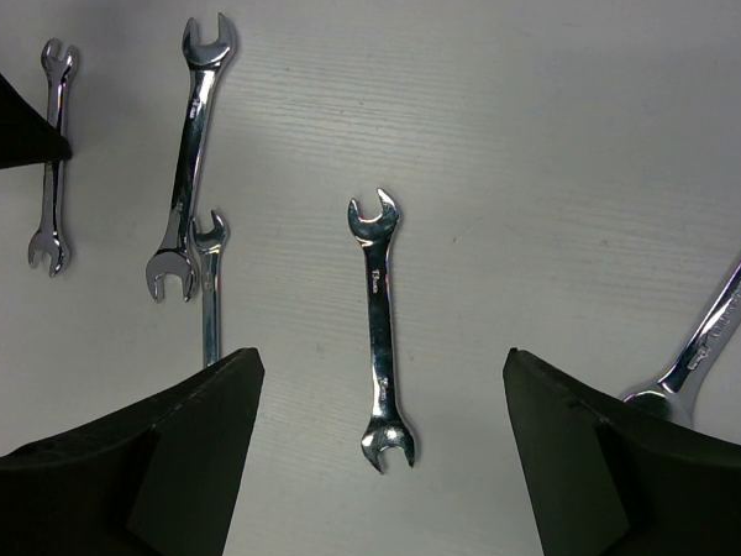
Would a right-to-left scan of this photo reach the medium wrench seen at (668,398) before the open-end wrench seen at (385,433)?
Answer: yes
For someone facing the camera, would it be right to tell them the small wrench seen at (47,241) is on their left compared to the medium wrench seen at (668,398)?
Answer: no
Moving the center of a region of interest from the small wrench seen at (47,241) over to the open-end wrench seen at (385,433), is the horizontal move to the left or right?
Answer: right
